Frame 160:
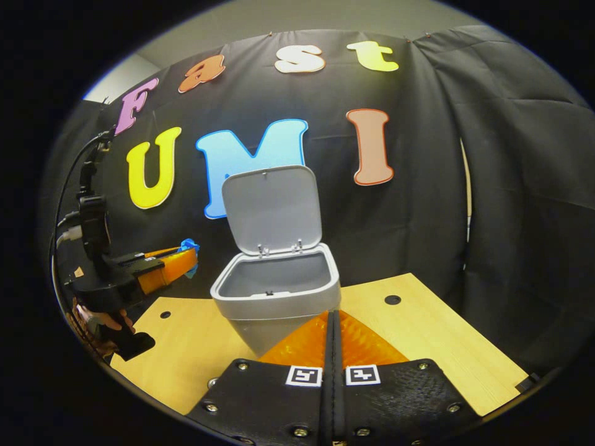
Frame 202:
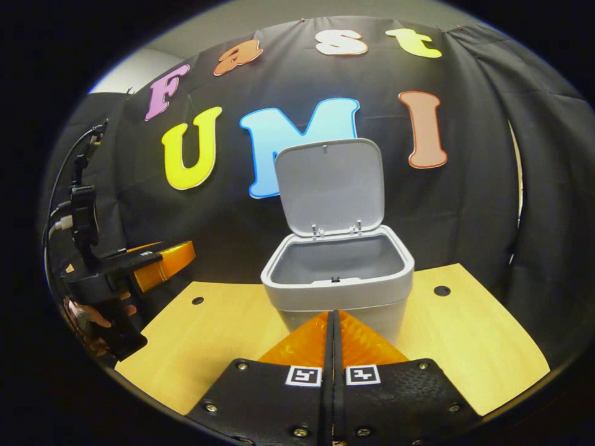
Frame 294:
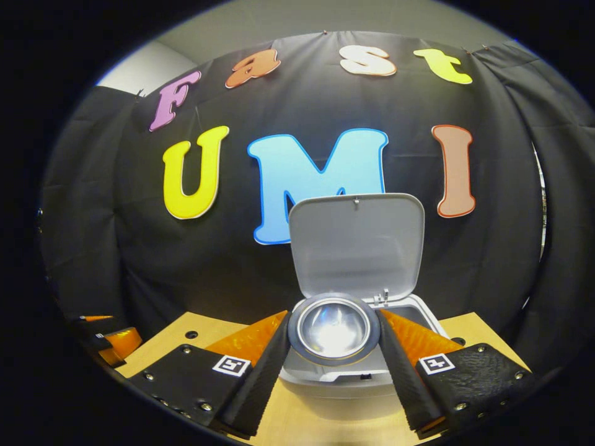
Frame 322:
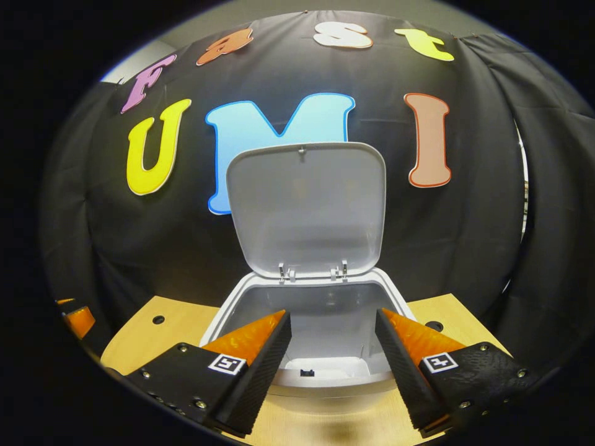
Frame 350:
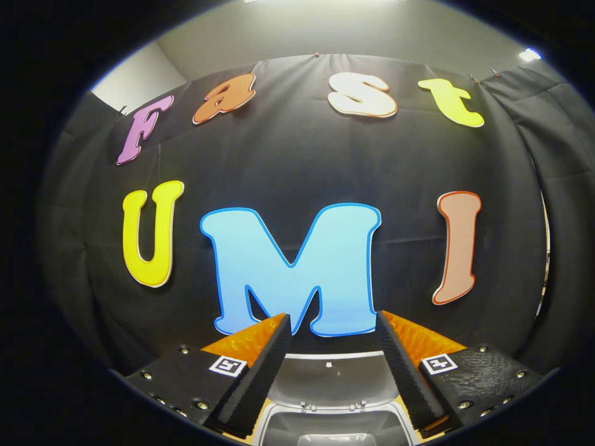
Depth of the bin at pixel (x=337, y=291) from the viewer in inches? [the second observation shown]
Estimated at 7.8 inches.
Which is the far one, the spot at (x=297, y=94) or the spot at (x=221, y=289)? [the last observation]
I think the spot at (x=297, y=94).
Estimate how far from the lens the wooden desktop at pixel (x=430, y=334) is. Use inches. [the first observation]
Maybe 12.3 inches.
